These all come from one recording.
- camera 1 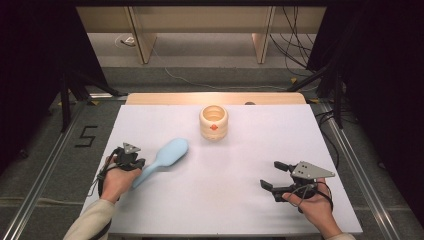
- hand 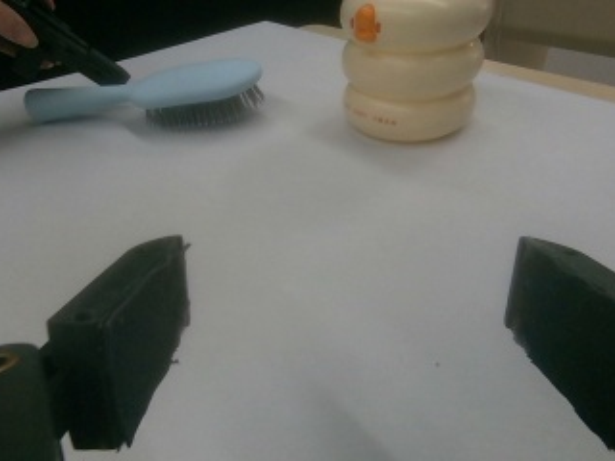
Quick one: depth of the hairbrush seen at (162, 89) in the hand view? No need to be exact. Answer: 34 cm
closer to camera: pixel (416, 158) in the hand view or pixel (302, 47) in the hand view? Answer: pixel (416, 158) in the hand view
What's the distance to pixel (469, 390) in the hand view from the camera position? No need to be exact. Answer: 16 cm
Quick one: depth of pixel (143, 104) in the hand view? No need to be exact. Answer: 35 cm
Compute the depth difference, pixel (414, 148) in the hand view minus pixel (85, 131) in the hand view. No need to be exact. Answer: -6 cm
